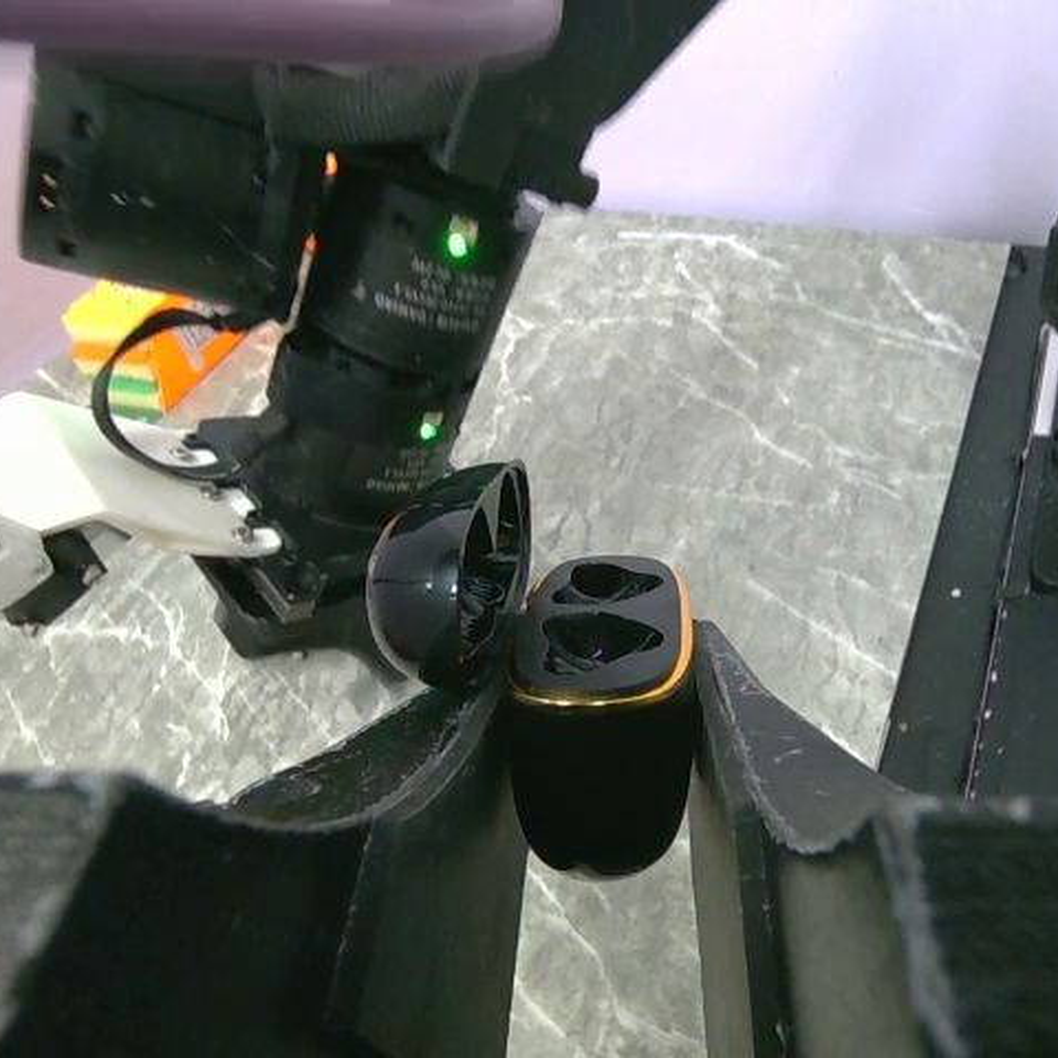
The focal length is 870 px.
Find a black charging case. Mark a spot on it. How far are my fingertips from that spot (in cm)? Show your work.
Where the fingertips would meet: pixel (617, 637), depth ≈ 14.9 cm
Black charging case: pixel (594, 739), depth ≈ 10.5 cm
Ahead = object depth − fingertip depth = 10.5 − 14.9 = -4.4 cm
Right of the fingertips ≈ -0.1 cm
Down from the fingertips ≈ 0.7 cm
Straight-line distance = √(ahead² + right² + down²) = √((-4.4)² + (-0.1)² + 0.7²) = 4.5 cm
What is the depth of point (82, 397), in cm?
65.0
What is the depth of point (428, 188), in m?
0.218
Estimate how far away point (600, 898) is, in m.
0.350
